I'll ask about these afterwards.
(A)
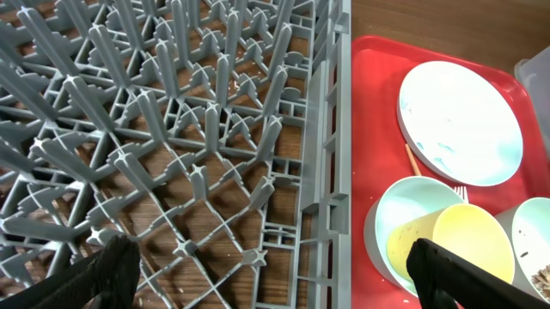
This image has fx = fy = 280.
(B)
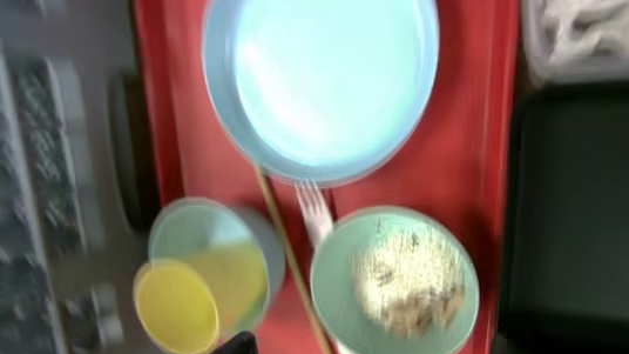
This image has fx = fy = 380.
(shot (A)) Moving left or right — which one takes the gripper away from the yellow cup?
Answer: left
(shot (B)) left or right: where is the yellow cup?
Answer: left
